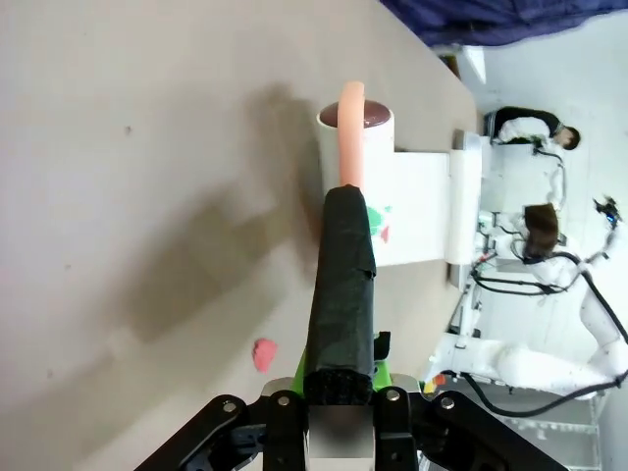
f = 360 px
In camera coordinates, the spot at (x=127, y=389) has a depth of 13 cm.
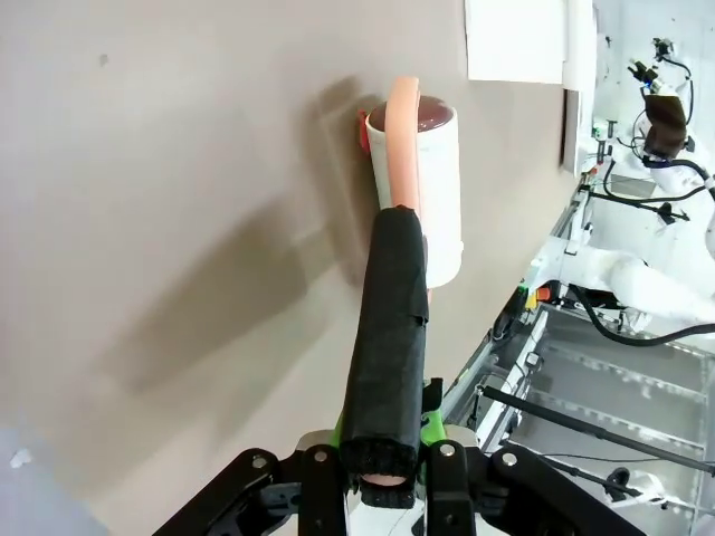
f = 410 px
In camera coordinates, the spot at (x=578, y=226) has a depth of 217 cm.
